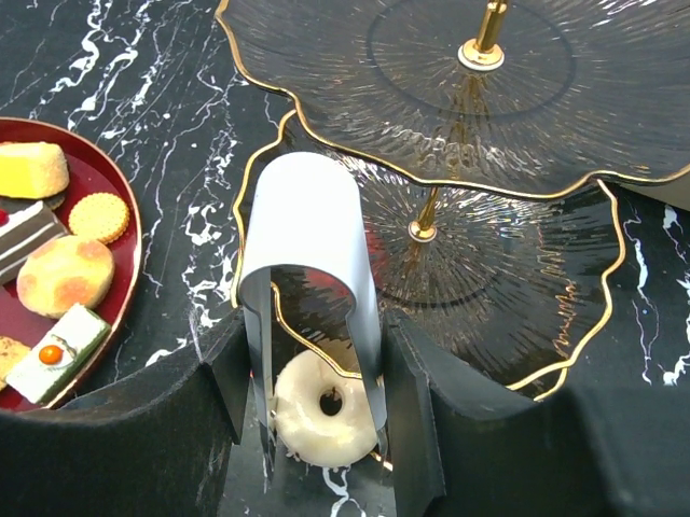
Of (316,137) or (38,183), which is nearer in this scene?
(316,137)

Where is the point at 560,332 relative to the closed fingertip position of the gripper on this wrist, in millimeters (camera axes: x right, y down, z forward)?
(113, 17, 76)

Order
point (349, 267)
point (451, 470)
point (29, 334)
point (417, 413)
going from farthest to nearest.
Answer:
point (29, 334) → point (349, 267) → point (417, 413) → point (451, 470)

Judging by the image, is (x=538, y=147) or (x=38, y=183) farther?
(x=38, y=183)

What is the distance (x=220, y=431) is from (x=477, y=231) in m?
0.201

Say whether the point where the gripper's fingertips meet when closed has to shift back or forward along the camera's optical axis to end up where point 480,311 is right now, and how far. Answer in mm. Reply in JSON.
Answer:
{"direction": "forward", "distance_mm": 96}

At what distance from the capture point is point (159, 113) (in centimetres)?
46.0

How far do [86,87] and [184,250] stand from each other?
0.226m

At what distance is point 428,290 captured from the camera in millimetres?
256

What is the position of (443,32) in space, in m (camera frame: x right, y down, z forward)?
(0.036, -0.082, 0.169)

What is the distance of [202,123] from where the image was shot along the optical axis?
0.457 metres

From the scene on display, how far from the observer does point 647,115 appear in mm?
136

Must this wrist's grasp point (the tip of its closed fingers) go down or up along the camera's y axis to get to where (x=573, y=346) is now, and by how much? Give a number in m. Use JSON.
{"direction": "down", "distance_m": 0.022}

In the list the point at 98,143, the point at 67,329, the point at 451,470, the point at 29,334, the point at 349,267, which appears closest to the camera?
the point at 451,470

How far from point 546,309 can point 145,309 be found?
0.289 meters

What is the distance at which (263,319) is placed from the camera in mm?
124

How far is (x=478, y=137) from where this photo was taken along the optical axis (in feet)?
0.460

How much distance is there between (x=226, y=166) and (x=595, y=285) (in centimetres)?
32.4

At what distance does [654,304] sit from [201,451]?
414 mm

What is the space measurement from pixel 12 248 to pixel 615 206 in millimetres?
407

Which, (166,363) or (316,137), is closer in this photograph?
(166,363)

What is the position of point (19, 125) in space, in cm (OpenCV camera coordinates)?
(-29.1, -11.9, 41.3)

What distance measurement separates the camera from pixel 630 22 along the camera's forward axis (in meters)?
0.158

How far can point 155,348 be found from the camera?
35.1 centimetres

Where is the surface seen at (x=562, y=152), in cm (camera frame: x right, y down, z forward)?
(6.2, -3.0, 13.3)

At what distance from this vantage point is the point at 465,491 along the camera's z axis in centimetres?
6.2

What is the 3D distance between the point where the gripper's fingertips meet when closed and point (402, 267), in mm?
122
